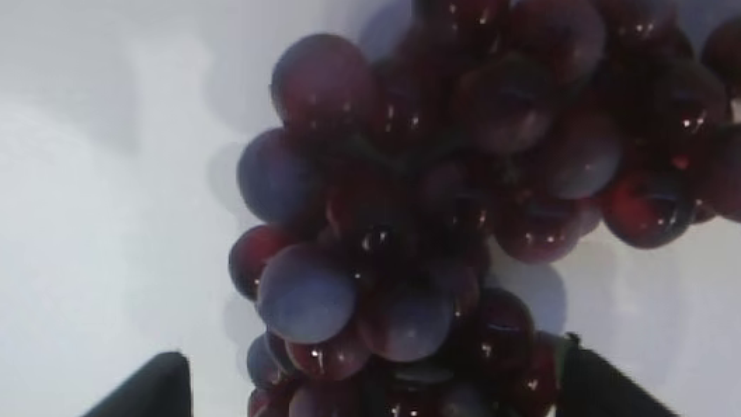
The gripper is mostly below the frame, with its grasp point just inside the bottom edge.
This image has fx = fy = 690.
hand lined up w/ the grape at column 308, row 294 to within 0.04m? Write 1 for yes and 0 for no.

1

